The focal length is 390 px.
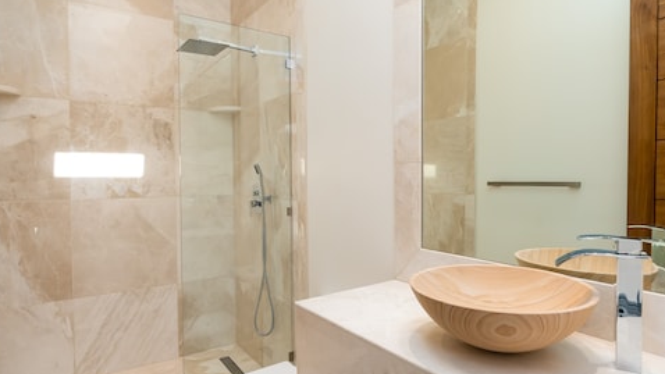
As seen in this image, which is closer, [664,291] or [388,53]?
[664,291]

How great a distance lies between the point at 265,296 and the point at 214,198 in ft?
1.98

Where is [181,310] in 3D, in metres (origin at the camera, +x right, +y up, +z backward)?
(-0.98, -0.80, -2.52)

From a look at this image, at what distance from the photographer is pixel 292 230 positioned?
1.95 m

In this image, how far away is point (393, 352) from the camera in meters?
0.83

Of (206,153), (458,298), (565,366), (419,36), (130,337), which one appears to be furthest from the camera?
(130,337)

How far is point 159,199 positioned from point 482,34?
2.15 metres

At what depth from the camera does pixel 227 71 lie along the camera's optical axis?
1987 millimetres

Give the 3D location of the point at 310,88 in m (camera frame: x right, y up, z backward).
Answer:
(-0.10, 0.44, -1.73)

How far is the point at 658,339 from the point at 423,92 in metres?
0.98

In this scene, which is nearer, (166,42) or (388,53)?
(388,53)

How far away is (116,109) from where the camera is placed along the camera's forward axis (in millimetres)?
2402

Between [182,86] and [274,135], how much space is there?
526 millimetres

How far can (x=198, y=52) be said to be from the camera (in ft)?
6.35

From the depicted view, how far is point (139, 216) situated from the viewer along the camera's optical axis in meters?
2.48

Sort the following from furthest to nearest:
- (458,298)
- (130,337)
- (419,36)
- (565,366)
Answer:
1. (130,337)
2. (419,36)
3. (458,298)
4. (565,366)

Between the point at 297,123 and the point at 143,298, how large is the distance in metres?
1.58

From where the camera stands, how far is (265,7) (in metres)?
2.27

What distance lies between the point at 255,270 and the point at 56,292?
117cm

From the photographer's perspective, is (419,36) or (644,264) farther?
(419,36)

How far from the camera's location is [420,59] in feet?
4.64

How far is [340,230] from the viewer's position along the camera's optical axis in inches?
65.4

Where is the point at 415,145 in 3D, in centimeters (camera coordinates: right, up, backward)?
(31, 16, -143)
